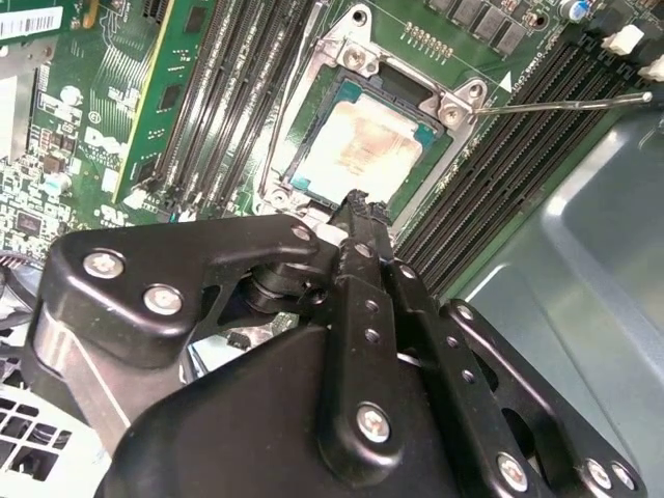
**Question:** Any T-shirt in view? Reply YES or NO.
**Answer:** NO

**Question:** Give a pixel on the cpu, and its distance along the optical axis in metres.
**Answer:** x=357, y=144, 0.18 m

**Question:** What is the depth value of the spot at pixel x=553, y=181? Report lengths in metres. No need to be exact.
**Answer:** 0.19

**Question:** What distance is the spot at pixel x=468, y=357 from the camera at? Report lengths in metres. No need to be exact.
**Answer:** 0.09

